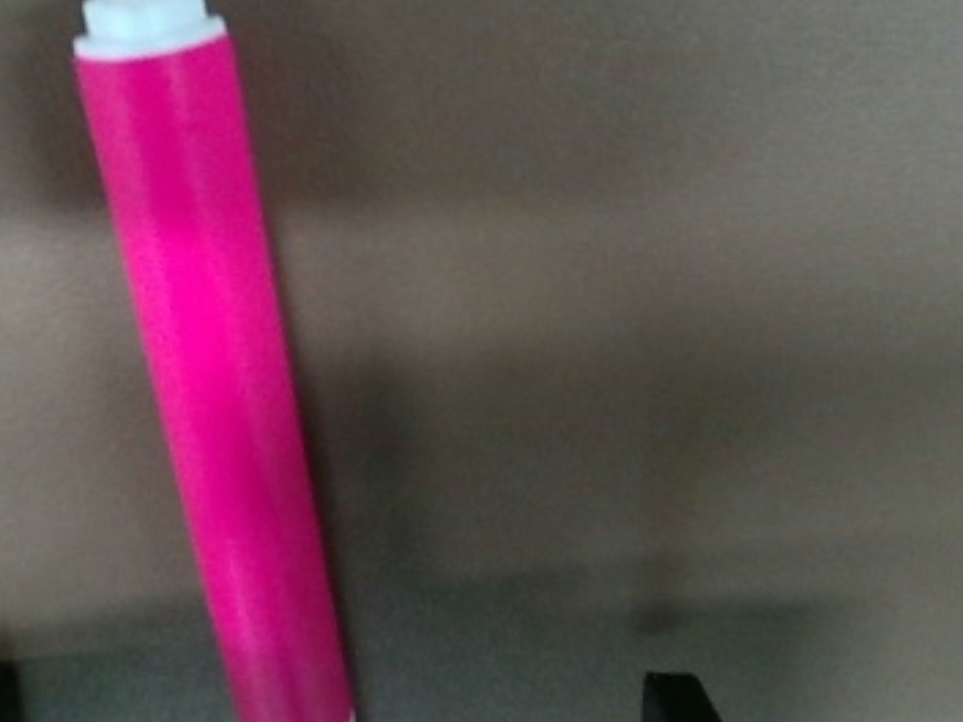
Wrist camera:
Question: State the distance between the gripper fingertips and the pink marker.
Answer: 0.058 meters

